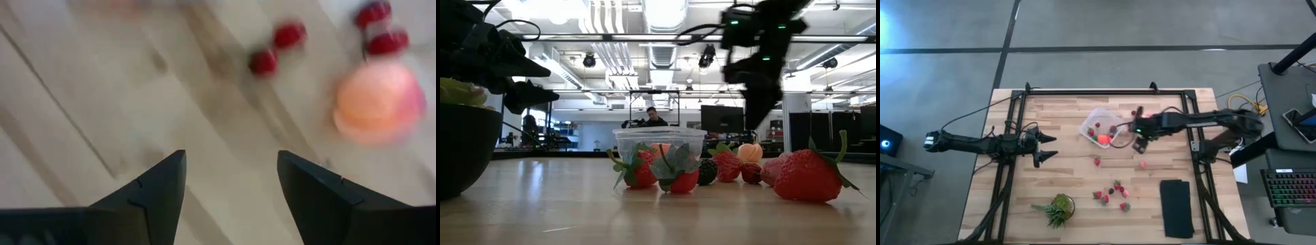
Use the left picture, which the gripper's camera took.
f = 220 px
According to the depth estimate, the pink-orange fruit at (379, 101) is 0.149 meters from the camera.
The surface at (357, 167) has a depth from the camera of 0.191 meters.
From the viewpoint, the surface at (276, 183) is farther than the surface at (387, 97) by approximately 0.040 meters.
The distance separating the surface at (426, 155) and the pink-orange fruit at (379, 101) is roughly 0.098 meters.
